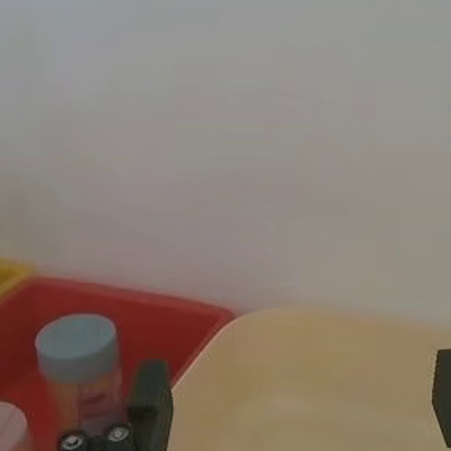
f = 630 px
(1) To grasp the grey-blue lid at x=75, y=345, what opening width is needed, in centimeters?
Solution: Around 4.8 cm, I'd say.
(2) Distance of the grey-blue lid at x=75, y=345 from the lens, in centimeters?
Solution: Its depth is about 38.2 cm.
